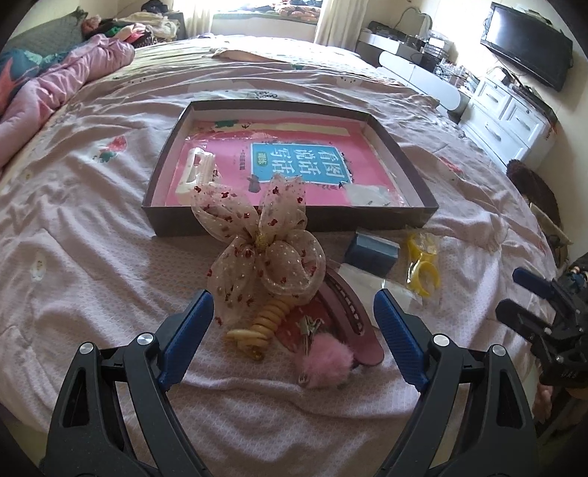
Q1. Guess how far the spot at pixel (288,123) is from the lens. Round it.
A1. around 13 inches

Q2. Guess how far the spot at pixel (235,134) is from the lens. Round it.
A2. around 12 inches

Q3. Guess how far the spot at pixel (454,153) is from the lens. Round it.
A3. around 16 inches

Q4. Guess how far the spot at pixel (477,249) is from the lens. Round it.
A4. around 10 inches

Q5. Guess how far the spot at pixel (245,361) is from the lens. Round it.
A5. around 5 inches

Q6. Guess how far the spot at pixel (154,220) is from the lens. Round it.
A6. around 7 inches

